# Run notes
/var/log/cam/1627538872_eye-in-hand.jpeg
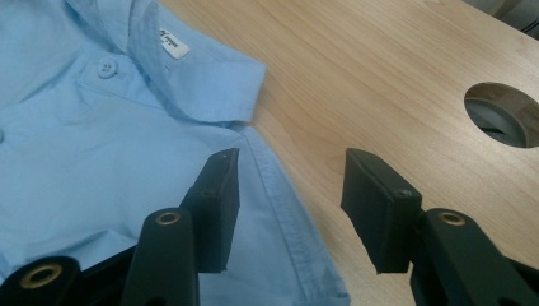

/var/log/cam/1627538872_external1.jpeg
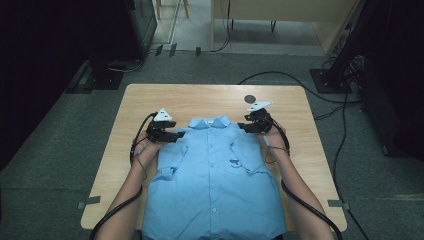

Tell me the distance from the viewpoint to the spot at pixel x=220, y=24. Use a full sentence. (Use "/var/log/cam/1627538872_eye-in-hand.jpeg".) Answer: The camera's distance to the spot at pixel x=220, y=24 comes out to 196 millimetres.
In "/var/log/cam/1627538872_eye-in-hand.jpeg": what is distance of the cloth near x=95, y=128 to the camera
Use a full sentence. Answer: The cloth near x=95, y=128 appears at a camera distance of 144 millimetres.
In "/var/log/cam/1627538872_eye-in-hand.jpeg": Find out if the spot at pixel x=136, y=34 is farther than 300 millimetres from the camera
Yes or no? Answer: no
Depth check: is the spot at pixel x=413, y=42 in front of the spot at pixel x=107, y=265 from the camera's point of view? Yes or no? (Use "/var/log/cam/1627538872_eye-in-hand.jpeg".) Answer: no
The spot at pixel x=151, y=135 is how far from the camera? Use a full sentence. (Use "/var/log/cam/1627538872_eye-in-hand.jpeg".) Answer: The range from the camera to the spot at pixel x=151, y=135 is 141 millimetres.
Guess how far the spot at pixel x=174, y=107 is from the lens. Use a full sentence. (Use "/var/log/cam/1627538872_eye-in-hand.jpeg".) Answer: From where the picture was taken, the spot at pixel x=174, y=107 is about 146 millimetres away.
